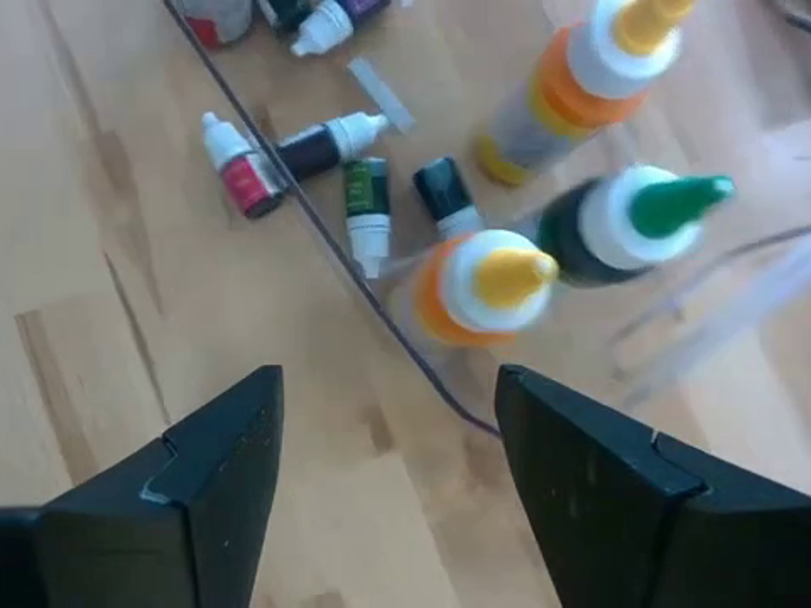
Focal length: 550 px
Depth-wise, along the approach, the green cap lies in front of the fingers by 4 centimetres.
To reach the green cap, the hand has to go right.
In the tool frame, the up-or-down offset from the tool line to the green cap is 3 centimetres up.
